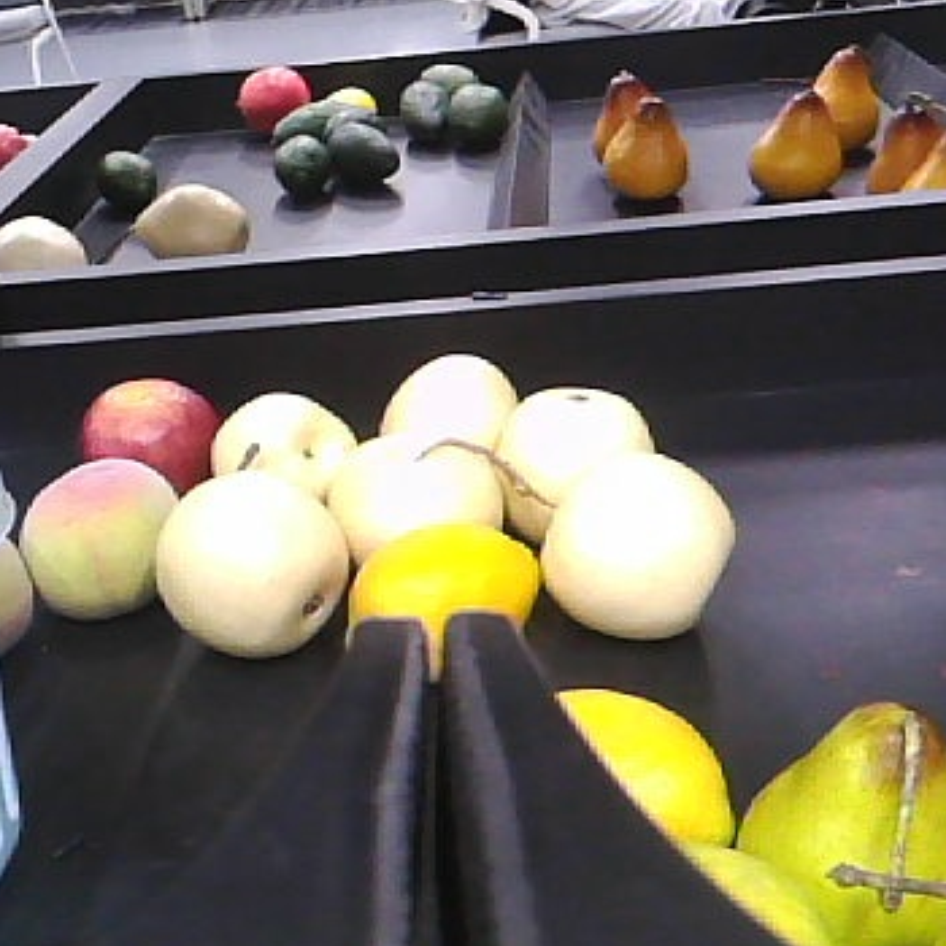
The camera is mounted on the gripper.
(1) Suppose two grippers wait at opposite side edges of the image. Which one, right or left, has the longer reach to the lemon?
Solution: Left.
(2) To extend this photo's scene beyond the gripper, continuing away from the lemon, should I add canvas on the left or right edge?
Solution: Left.
